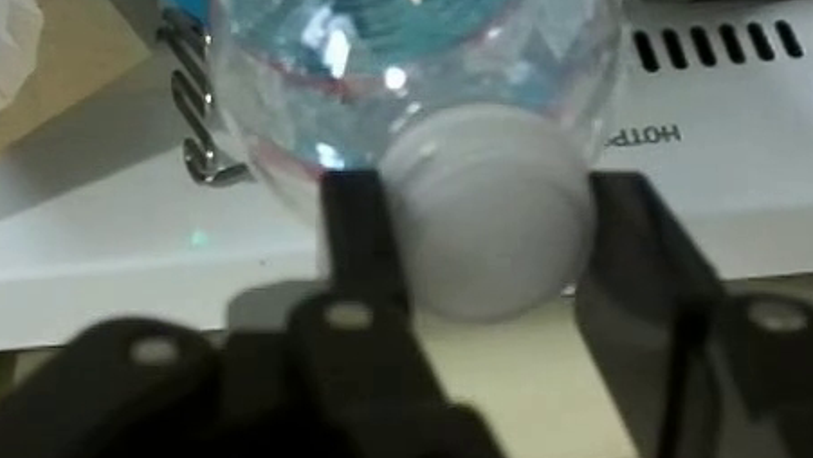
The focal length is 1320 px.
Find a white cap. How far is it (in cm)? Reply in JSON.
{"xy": [482, 172], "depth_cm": 15.8}
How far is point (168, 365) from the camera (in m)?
0.12
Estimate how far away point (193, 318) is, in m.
0.47
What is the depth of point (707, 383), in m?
0.13
